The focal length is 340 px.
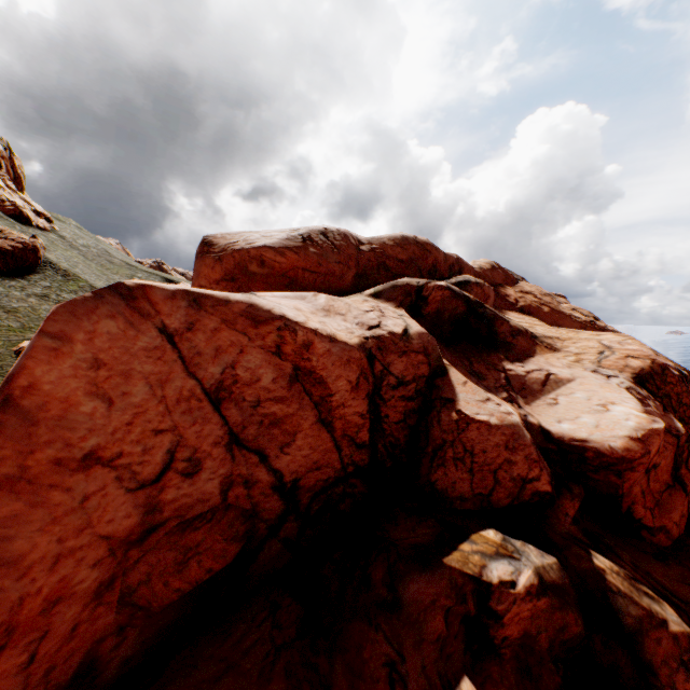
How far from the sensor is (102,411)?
10086 millimetres

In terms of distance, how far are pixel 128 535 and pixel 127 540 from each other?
0.48 ft

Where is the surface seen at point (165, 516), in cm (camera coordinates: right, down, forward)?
(-579, 555, 1113)

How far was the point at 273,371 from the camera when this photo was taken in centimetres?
1407

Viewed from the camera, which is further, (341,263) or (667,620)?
(341,263)

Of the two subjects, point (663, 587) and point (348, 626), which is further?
point (663, 587)

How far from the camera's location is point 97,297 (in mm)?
10758

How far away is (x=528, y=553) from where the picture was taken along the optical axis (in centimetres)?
1147

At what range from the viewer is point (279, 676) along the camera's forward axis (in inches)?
356

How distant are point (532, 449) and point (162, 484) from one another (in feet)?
46.5

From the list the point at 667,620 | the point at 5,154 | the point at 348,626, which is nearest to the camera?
the point at 348,626

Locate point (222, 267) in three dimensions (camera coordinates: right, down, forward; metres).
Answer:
(-8.41, -5.30, 23.70)

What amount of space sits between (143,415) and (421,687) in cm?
1102

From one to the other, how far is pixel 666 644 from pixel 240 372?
1677 cm

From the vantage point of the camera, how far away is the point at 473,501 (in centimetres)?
1413

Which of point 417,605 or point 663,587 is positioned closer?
point 417,605

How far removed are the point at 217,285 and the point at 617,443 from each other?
79.6 ft

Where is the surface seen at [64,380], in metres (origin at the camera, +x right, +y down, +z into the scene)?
(-7.75, 0.97, 9.52)

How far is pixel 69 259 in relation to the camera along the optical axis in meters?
53.0

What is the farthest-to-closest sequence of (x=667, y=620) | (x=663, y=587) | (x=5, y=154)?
(x=5, y=154) → (x=663, y=587) → (x=667, y=620)

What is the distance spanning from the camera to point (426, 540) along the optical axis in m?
12.4

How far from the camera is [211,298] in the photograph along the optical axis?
13305mm

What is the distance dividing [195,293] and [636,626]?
18.6 meters
